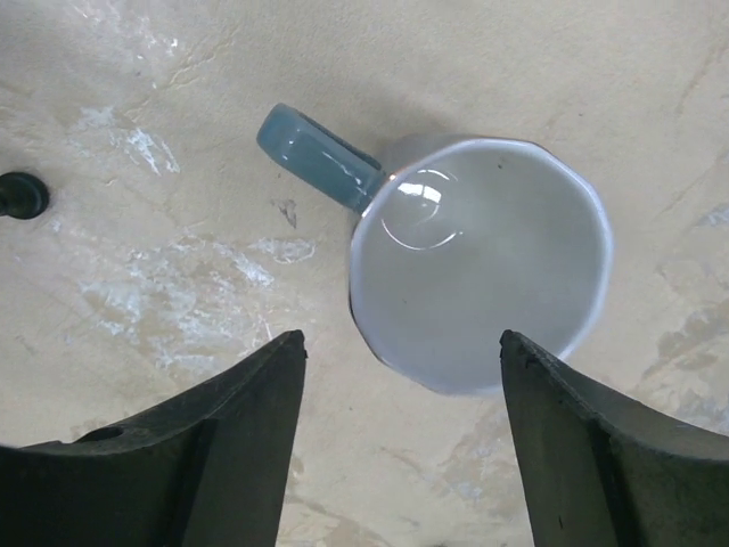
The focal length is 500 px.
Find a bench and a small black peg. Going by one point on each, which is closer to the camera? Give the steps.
Bench: pixel (712, 114), depth ≈ 26.3 cm
Small black peg: pixel (9, 195), depth ≈ 21.3 cm
Compare the depths: 21.3 < 26.3
Answer: small black peg
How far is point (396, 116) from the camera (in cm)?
23.8
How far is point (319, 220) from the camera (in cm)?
24.9
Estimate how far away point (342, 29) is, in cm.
22.1
